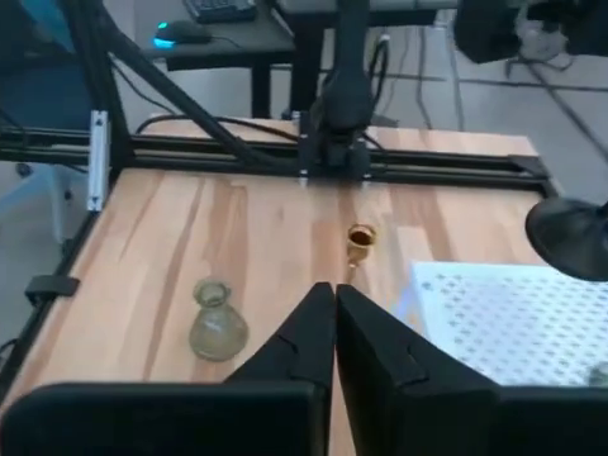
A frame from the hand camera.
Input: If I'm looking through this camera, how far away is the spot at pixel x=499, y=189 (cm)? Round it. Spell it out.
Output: Seventy-three centimetres.
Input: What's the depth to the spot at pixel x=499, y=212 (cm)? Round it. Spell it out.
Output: Sixty-eight centimetres.
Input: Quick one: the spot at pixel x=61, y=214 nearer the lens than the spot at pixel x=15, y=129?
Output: No.
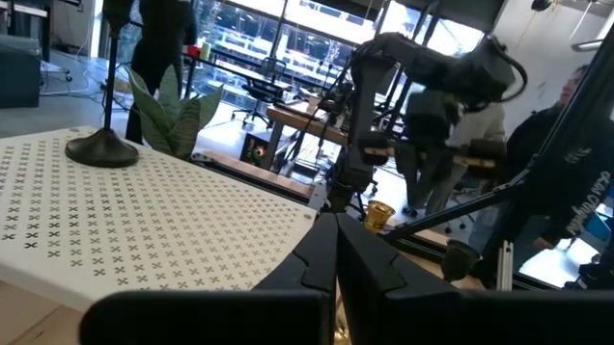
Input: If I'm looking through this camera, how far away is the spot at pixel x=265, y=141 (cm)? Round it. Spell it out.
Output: Two hundred seventy-four centimetres.
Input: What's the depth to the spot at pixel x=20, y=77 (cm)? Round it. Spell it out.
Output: Two hundred eighty-eight centimetres.
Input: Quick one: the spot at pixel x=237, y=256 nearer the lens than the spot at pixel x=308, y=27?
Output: Yes.
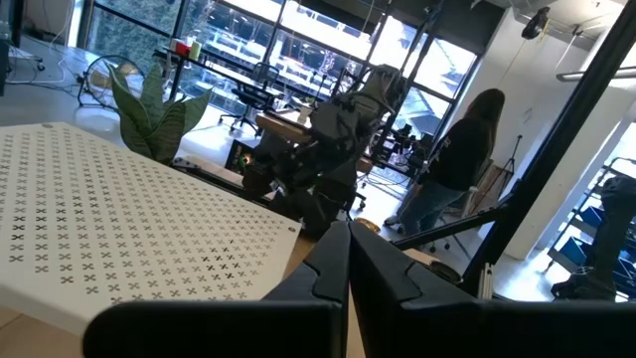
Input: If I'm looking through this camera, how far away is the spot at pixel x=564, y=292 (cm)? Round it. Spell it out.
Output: Seventy-five centimetres.
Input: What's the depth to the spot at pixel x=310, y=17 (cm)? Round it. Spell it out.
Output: Four hundred thirty centimetres.
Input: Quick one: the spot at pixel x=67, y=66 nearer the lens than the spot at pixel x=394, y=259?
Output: No.
